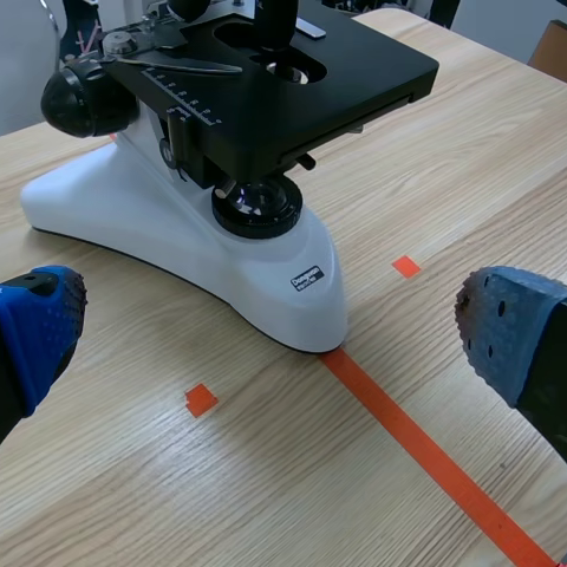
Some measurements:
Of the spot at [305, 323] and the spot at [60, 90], the spot at [305, 323] is lower.
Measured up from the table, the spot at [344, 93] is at 18.5 cm.
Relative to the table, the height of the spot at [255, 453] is 0.0 cm.
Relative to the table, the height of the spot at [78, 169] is 5.7 cm.
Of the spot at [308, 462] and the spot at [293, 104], the spot at [308, 462] is lower.
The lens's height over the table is 30.5 cm.
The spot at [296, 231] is 7.0 cm above the table.
